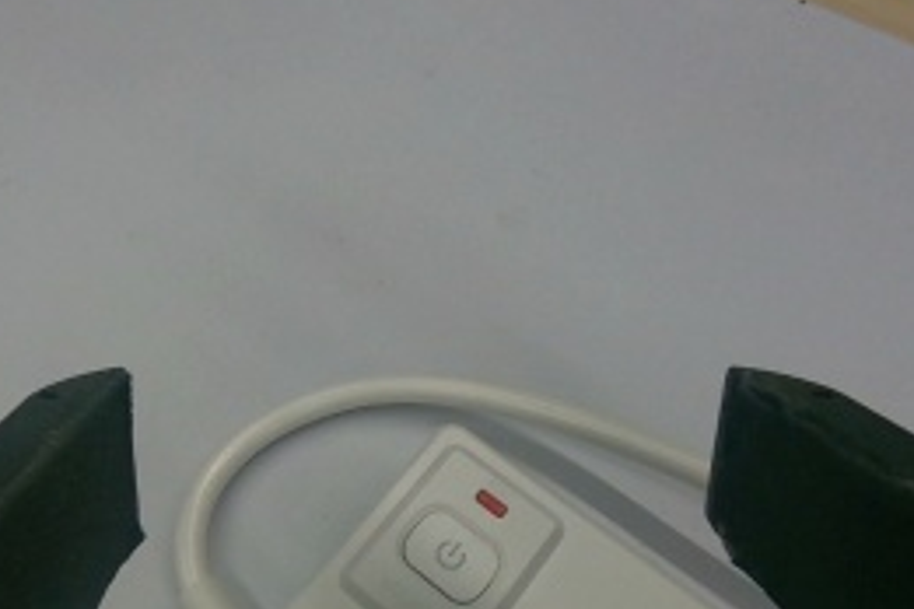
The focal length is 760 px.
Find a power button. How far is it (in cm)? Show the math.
Pixel: (449, 554)
Edges: (411, 528), (488, 584)
Size in the image = √((488 − 411)² + (584 − 528)²) = 95 px
Real size ≈ 1.8 cm
Distance = focal length × real size ÷ size in the image = 760 × 1.8 ÷ 95 = 14.4 cm
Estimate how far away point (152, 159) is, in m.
0.235
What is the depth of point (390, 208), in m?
0.222
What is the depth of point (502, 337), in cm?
20.0
